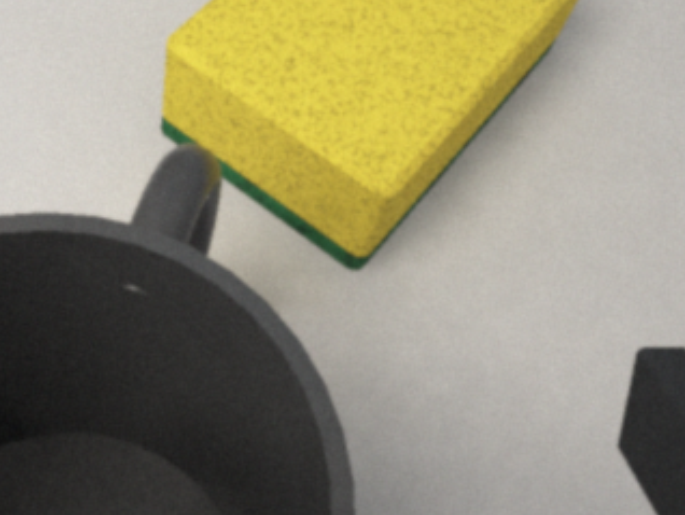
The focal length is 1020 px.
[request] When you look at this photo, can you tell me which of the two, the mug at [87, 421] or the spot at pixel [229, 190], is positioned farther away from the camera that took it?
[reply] Probably the spot at pixel [229, 190].
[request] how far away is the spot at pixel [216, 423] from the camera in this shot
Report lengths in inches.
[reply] About 7 inches from the camera.
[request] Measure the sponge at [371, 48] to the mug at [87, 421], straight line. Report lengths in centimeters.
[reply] Looks like 11 centimeters.
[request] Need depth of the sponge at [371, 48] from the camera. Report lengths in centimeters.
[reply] Maybe 24 centimeters.
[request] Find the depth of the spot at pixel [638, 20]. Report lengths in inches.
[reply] The spot at pixel [638, 20] sits about 12 inches away.
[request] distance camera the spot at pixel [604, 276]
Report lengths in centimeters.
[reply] Estimated at 26 centimeters.
